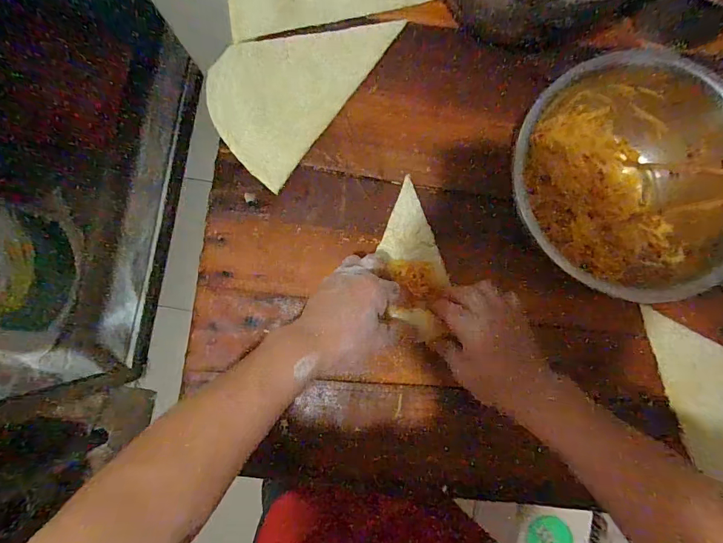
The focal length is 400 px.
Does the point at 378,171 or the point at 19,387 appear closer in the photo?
the point at 19,387

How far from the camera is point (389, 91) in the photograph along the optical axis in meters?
0.484

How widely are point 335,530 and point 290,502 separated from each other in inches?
2.11

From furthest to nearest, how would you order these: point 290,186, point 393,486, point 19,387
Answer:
point 290,186 > point 393,486 > point 19,387

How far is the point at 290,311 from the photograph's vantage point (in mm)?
463

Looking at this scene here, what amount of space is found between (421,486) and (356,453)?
75mm

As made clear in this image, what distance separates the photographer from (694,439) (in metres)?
0.451

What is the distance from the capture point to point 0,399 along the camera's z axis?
241 millimetres

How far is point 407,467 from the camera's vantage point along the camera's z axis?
0.434m

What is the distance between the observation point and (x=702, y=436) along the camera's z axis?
17.61 inches

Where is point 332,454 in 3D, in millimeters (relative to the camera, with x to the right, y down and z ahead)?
(-32, 200, 441)

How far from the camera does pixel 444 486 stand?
418mm

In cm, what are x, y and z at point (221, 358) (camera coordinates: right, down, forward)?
(-15.4, 9.6, 44.3)

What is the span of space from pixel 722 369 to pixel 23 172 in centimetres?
67.9

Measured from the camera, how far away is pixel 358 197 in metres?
0.473

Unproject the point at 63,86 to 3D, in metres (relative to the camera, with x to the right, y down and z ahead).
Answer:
(-0.232, -0.144, 0.314)

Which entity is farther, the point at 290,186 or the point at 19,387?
the point at 290,186

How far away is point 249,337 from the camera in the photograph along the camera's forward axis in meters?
0.450

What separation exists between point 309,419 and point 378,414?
77mm

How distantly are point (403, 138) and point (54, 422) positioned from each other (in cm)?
42.2

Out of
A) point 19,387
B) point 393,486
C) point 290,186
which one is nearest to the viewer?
point 19,387

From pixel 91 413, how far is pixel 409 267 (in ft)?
1.042
